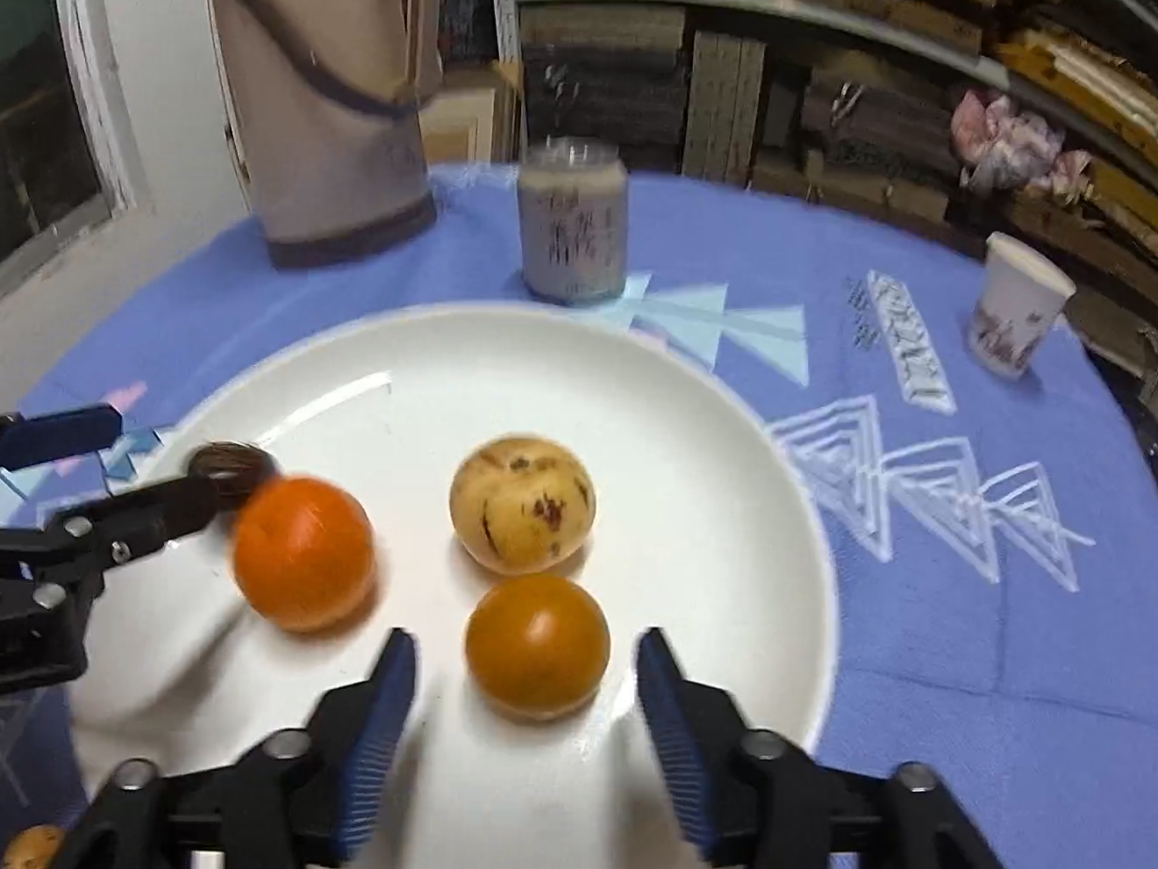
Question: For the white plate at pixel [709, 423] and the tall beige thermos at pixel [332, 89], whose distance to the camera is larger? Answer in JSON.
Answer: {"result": "tall beige thermos"}

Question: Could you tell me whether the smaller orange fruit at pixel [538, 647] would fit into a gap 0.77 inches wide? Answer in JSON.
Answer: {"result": false}

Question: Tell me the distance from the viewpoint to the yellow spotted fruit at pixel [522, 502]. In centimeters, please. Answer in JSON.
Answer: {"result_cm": 14.8}

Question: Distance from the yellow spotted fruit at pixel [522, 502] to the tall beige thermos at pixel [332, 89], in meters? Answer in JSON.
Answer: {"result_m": 0.330}

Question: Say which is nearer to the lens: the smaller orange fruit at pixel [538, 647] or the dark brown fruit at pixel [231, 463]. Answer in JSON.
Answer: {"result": "smaller orange fruit"}

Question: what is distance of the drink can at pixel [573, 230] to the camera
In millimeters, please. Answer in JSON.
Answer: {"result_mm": 267}

